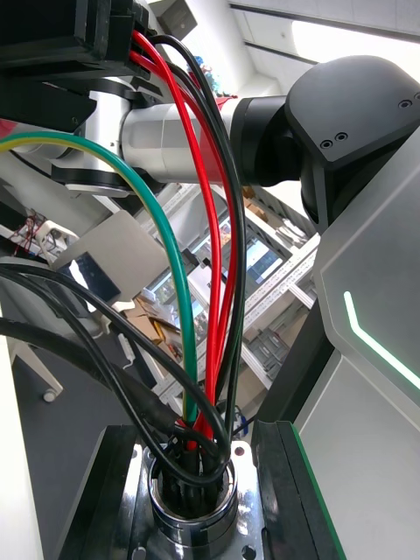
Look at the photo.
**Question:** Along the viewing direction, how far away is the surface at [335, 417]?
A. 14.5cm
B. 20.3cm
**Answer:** B

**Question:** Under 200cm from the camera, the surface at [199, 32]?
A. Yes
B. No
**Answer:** B

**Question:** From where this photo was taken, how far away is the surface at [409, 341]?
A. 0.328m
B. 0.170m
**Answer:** B

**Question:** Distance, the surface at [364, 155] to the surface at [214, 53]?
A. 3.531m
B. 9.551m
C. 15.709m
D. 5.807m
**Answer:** A

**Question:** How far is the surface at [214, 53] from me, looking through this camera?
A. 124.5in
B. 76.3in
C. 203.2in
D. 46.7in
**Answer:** A

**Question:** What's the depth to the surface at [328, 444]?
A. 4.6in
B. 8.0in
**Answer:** B

